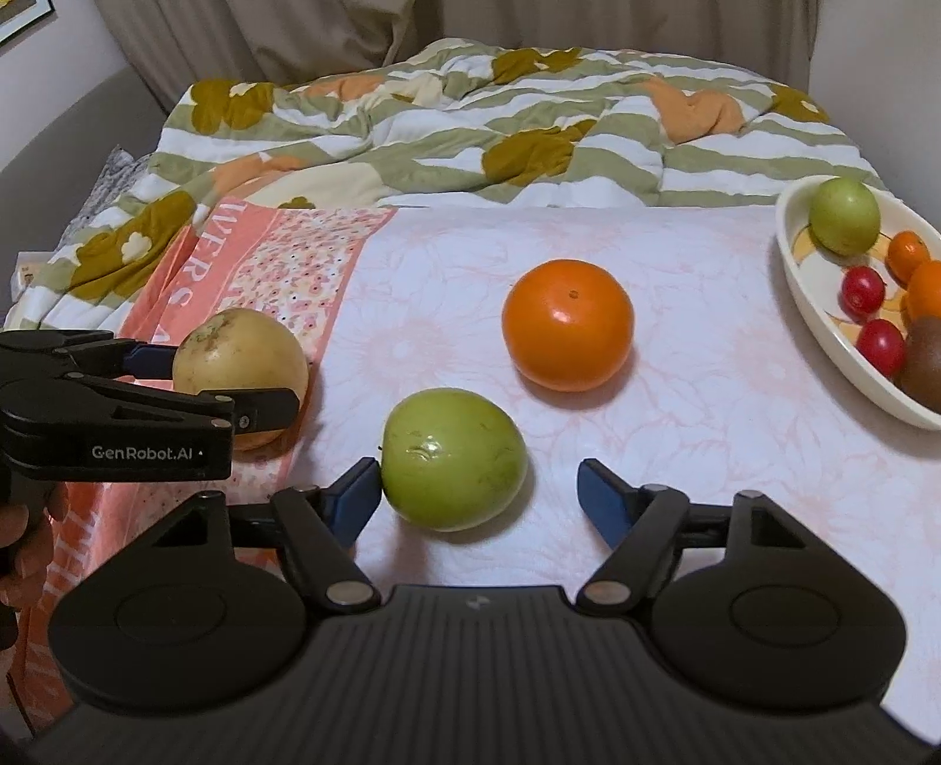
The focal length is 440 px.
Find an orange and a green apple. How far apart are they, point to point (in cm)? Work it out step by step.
Orange: pixel (568, 325), depth: about 17.1 cm
Green apple: pixel (453, 459), depth: about 14.4 cm
Difference in the image plane: about 6.4 cm
Depth difference = 17.1 - 14.4 = 2.7 cm
Total distance = sqrt(difference in the image plane^2 + depth difference^2) = sqrt(6.4^2 + 2.7^2) = 6.9 cm
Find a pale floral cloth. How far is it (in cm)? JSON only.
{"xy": [677, 365], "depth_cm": 19.8}
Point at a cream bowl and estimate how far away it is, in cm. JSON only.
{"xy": [824, 330], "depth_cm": 16.0}
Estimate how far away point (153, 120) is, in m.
1.035
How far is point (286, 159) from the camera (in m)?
0.723
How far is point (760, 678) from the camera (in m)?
0.033
